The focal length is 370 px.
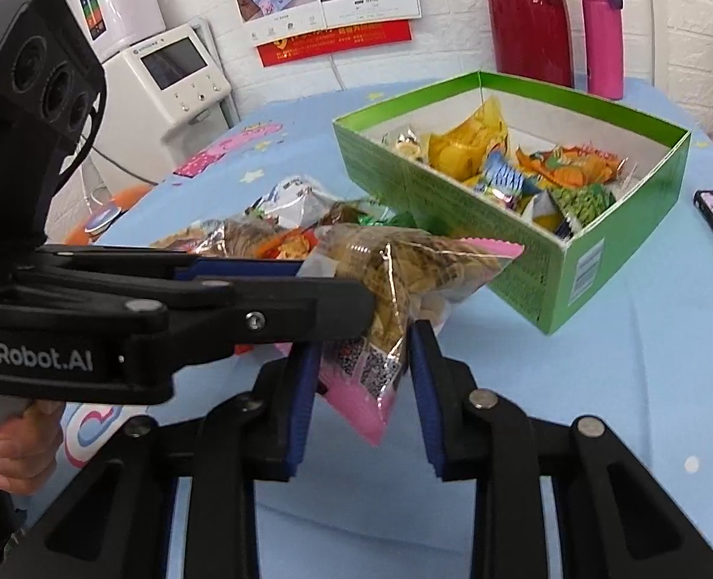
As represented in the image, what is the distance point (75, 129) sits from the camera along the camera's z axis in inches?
4.15

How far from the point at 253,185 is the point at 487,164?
0.308 meters

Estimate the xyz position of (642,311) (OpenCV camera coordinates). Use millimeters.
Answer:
(176, 21, 176)

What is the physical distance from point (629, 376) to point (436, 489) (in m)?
0.117

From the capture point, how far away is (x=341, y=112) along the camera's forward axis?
570mm

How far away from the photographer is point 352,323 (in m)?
0.107

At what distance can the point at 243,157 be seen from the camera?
526 mm

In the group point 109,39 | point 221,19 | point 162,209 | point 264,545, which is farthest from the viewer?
point 221,19

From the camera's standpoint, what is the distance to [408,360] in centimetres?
11.4

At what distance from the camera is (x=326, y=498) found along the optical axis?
160mm

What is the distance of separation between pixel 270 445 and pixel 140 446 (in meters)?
0.028

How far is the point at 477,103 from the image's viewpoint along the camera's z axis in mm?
395

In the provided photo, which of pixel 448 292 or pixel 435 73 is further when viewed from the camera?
pixel 435 73

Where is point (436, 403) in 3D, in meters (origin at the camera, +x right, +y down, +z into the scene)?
(0.018, 0.027, 0.082)

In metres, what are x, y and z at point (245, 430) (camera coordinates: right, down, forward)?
(-0.024, 0.031, 0.073)

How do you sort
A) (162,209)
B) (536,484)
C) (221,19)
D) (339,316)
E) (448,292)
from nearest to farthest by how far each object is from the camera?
(536,484) → (339,316) → (448,292) → (162,209) → (221,19)

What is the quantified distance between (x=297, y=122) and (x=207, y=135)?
328 mm

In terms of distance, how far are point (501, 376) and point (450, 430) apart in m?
0.124

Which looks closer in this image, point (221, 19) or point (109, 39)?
point (109, 39)

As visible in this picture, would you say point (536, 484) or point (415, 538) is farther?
point (415, 538)

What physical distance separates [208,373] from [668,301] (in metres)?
0.310

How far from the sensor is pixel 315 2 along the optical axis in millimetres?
539

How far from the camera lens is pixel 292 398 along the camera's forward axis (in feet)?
0.274
